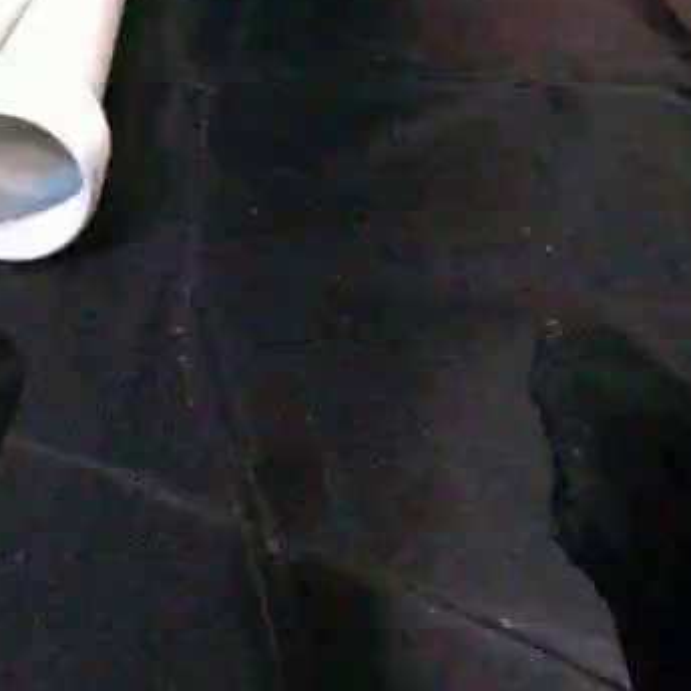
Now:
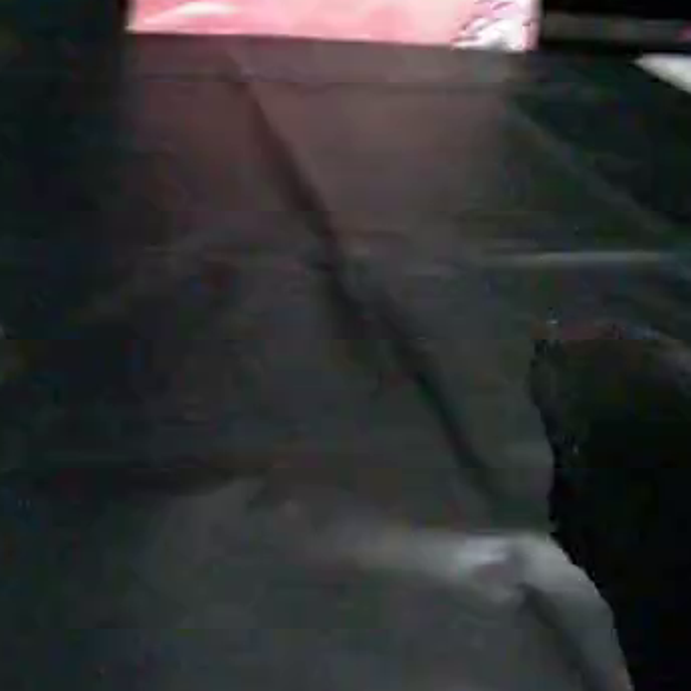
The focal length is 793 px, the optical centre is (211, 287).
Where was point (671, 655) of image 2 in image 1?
on the gripper
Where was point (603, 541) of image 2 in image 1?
on the gripper
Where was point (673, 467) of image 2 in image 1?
on the gripper
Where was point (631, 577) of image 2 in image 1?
on the gripper
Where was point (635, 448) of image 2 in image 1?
on the gripper
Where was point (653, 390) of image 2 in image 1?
on the gripper
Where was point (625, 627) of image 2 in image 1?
on the gripper
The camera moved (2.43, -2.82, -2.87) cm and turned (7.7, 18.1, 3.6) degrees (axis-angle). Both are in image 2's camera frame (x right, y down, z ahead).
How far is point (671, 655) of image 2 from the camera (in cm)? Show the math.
In image 1: it moves with the camera, so can't triangulate
Depth ~ 7.5 cm
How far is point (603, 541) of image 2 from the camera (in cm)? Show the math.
In image 1: it moves with the camera, so can't triangulate
Depth ~ 8.4 cm
